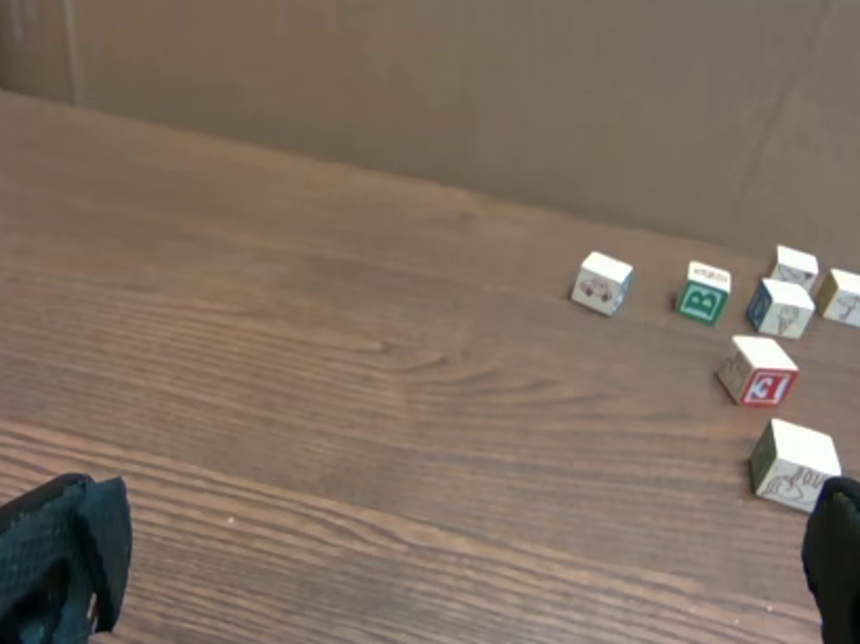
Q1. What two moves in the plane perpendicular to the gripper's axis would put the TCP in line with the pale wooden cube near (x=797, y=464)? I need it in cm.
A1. Right by 17.0 cm, down by 15.3 cm

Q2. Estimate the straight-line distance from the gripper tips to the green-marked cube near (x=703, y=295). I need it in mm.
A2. 424 mm

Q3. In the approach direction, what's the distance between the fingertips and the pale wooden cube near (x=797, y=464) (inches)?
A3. 7.1 in

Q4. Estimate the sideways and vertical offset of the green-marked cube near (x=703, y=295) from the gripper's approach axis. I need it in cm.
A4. Right by 18.2 cm, down by 15.2 cm

